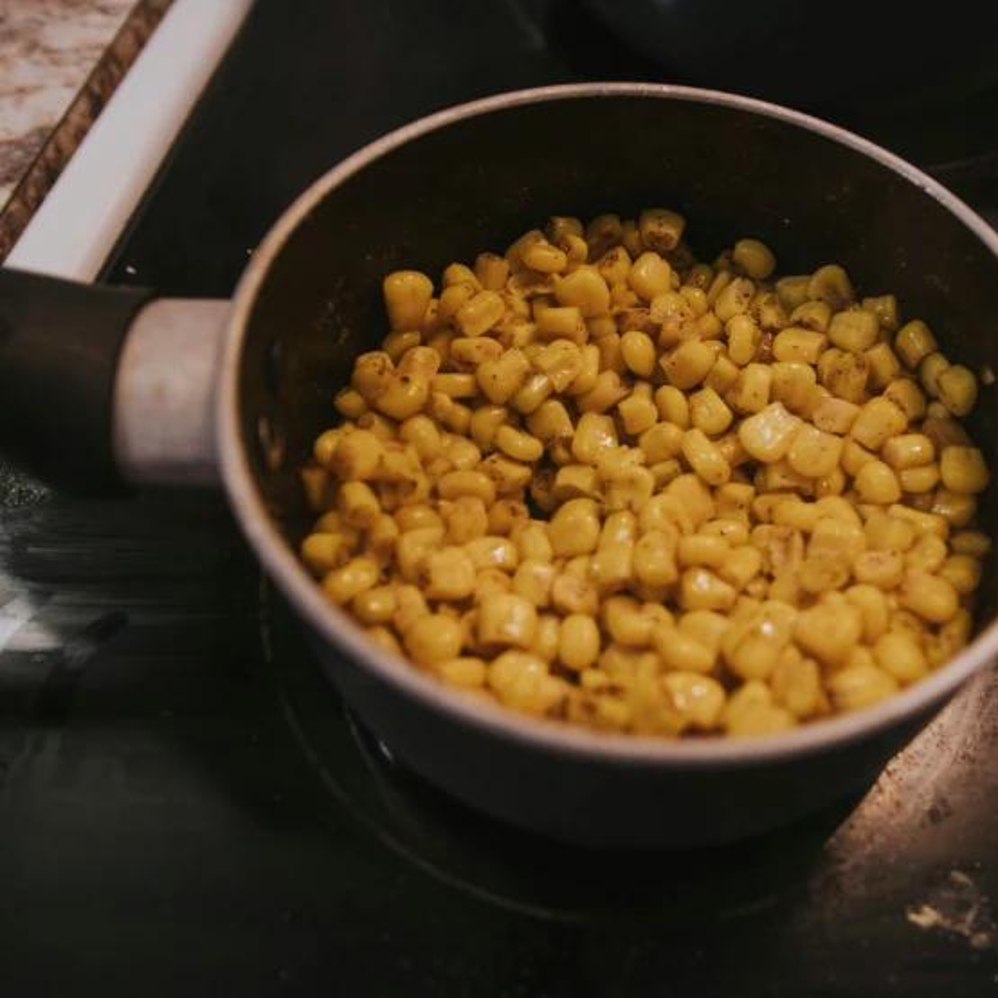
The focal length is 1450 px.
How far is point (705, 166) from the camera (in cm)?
31.7
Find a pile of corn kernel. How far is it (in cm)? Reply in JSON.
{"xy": [653, 485], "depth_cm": 30.2}
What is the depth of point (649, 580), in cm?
28.1
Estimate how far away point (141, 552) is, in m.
0.32
